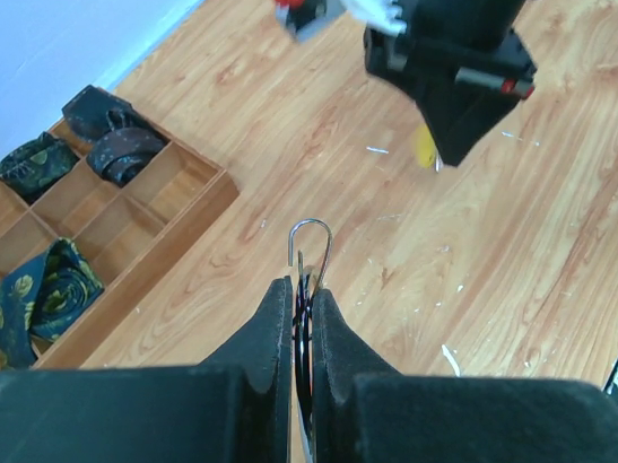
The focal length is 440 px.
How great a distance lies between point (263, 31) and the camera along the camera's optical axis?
2.145 ft

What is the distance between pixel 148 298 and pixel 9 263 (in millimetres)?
189

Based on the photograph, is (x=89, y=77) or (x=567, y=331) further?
(x=89, y=77)

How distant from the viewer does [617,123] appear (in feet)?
1.544

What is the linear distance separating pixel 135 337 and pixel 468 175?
1.293 ft

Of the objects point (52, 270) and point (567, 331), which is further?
point (52, 270)

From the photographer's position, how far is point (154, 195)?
535mm

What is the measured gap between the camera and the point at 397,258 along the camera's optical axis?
0.446 metres

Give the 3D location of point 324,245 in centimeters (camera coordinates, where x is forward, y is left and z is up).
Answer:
(46.9, -1.7, -1.5)

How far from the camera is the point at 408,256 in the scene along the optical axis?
44.5cm

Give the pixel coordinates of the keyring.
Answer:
(304, 317)

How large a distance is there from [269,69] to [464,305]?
0.409 m

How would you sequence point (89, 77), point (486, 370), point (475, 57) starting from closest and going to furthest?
point (475, 57) < point (486, 370) < point (89, 77)

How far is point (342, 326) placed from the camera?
10.3 centimetres

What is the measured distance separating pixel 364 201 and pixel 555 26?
33.9 cm

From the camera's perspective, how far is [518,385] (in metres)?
0.033

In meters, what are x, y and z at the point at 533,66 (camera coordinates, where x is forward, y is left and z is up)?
(0.261, -0.133, 0.098)

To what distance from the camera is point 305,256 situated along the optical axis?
0.467 meters
